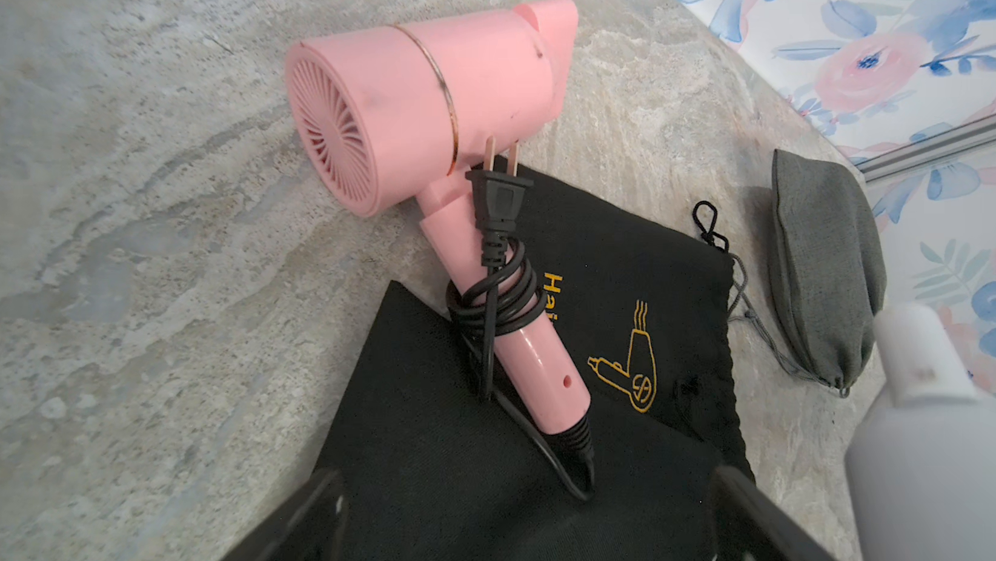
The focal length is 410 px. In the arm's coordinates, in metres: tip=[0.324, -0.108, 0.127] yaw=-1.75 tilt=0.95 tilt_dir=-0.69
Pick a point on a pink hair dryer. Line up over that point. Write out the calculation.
Pink hair dryer: at (405, 97)
Going straight down, the gripper lands at: (390, 444)
Offset right in the image ≈ -0.027 m (measured in the arm's xy plane; from this camera angle, the point appears right of the landing spot)
Offset up in the image ≈ 0.118 m
Image right, in the arm's axes = (cos(yaw), sin(yaw)) = (cos(-1.75), sin(-1.75)) = (-0.178, -0.984)
Image up, in the arm's axes = (-sin(yaw), cos(yaw)) = (0.984, -0.178)
Move = offset right × image right + offset up × image up = -0.027 × (-0.178, -0.984) + 0.118 × (0.984, -0.178) = (0.121, 0.006) m
New position = tip + move = (0.324, -0.108) + (0.121, 0.006) = (0.445, -0.102) m
Distance to move = √(0.121² + 0.006²) = 0.121 m
Lined up before the move (within 0.02 m)? 0.121 ≥ 0.02, so no
